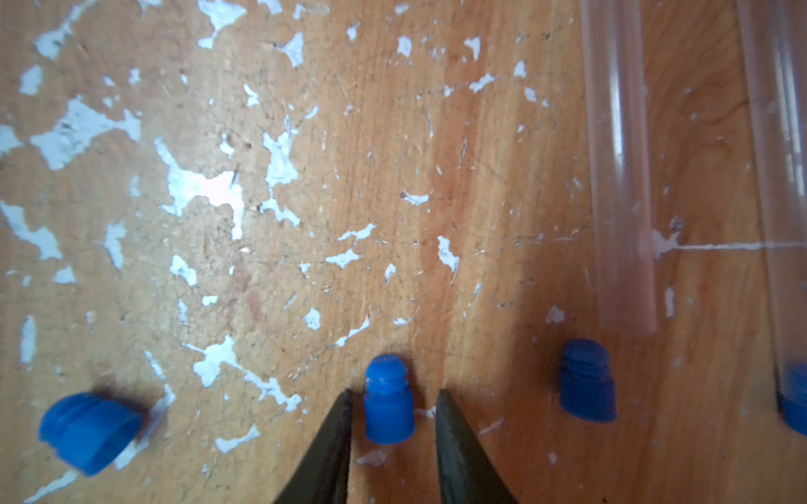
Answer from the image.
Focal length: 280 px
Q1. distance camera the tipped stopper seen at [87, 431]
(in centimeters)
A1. Around 8.2cm.

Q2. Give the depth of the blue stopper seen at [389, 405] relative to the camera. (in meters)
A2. Approximately 0.088m.

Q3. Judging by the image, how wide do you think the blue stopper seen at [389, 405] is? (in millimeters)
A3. Best guess: 16mm.

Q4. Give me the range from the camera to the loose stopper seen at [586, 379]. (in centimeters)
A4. Approximately 9.1cm.

